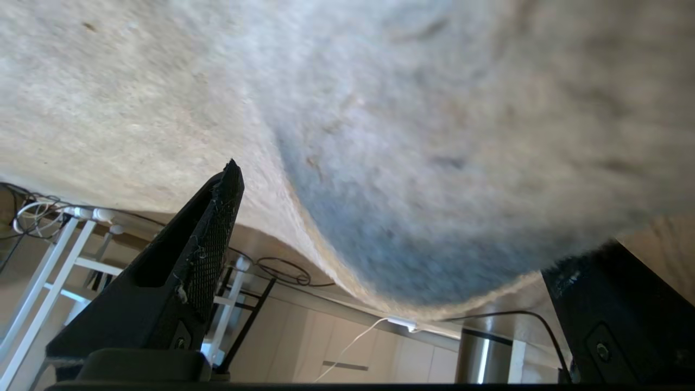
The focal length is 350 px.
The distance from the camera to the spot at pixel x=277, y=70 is 14.7 cm.
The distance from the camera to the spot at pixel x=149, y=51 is 16.6 cm.
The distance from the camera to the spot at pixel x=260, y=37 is 13.4 cm.
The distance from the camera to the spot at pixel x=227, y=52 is 14.7 cm.
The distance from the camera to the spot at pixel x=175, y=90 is 19.6 cm.
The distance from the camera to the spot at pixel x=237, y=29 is 13.4 cm.
